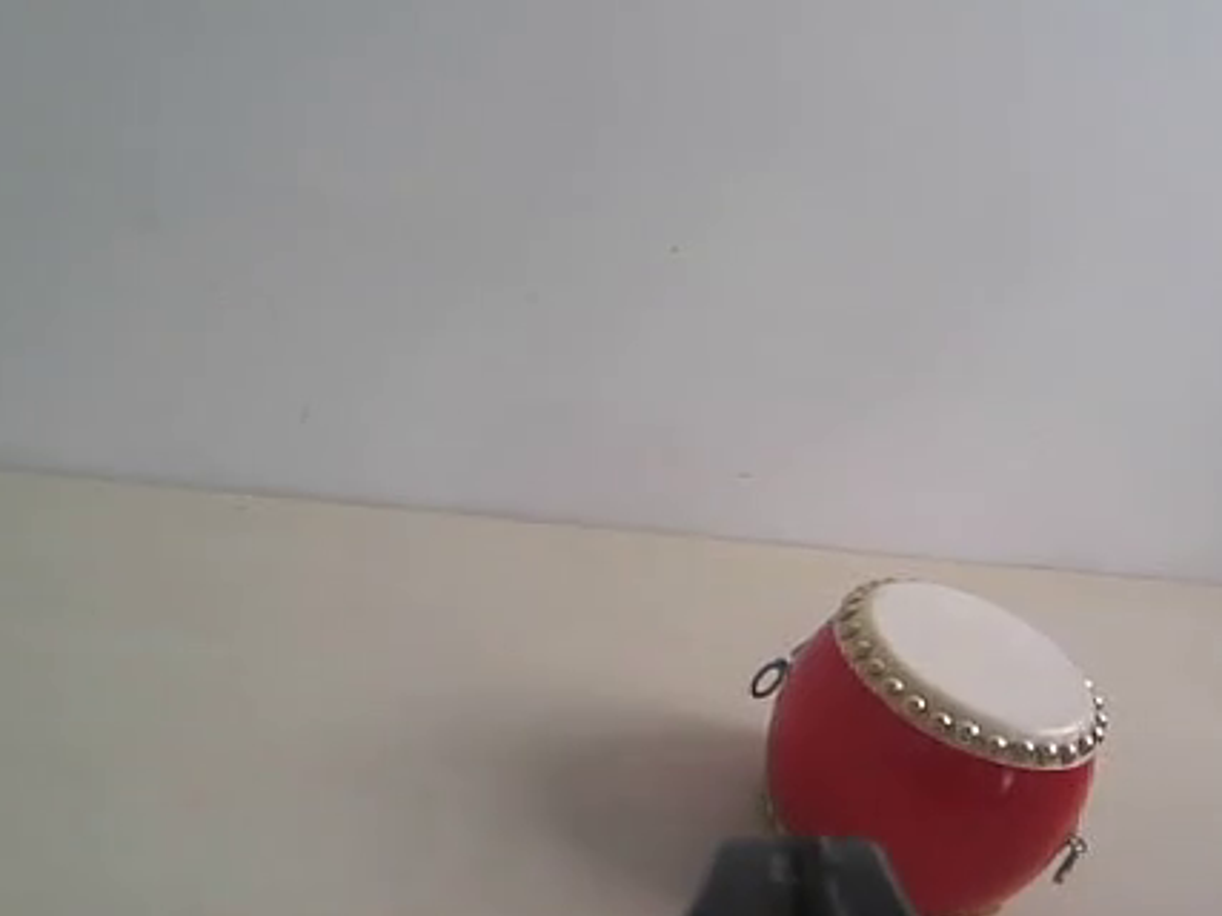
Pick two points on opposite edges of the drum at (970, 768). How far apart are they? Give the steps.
Physical size ≈ 14.4 cm
Edges: (792, 654), (1083, 841)
Size in pixels = √((1083 − 792)² + (841 − 654)²) = 346 px
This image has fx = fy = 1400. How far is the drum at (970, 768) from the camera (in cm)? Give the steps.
Depth = focal length × physical size / size in pixels = 1400 × 14.4 / 346 = 58.3 cm
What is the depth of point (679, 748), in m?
0.623
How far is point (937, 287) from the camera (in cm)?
75.6
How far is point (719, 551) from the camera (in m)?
0.796
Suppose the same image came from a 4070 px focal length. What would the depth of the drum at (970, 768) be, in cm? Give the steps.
Depth = focal length × physical size / size in pixels = 4070 × 14.4 / 346 = 169.4 cm
